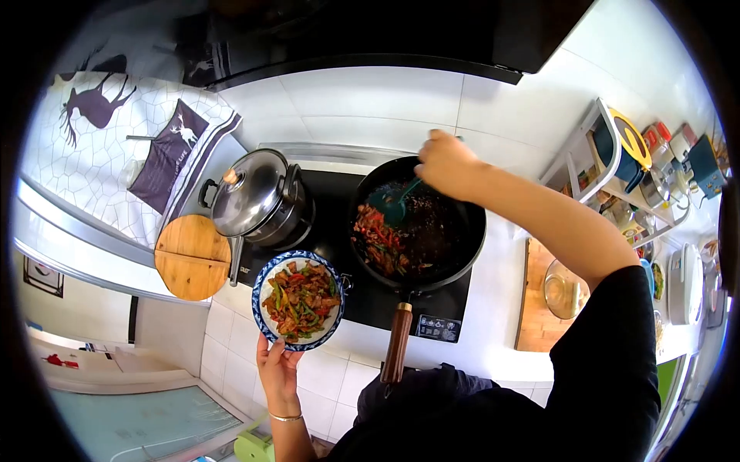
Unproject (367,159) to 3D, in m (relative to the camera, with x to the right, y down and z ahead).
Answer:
(-0.032, -0.261, 0.767)

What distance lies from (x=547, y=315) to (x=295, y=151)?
1.053 metres

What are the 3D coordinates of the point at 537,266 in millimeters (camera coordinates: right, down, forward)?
(444, 82, 545)

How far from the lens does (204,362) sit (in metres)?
1.272

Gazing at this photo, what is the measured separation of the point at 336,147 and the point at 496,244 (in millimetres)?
614

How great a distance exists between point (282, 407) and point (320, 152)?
0.805m

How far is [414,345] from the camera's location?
1.781ft

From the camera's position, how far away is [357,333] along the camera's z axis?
1.309 meters

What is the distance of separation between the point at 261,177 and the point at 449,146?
449mm

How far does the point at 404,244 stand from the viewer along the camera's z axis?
56.5cm

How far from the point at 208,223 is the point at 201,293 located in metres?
0.231

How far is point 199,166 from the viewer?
0.591 metres

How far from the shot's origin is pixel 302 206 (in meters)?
0.610

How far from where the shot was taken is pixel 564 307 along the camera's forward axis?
1.610 ft

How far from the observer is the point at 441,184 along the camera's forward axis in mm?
310

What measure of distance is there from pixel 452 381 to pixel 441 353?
0.479 ft

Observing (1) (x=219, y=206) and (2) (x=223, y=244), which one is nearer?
(1) (x=219, y=206)

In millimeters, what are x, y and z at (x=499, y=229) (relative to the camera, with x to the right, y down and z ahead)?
(365, -21, 640)

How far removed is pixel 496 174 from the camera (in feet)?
0.836
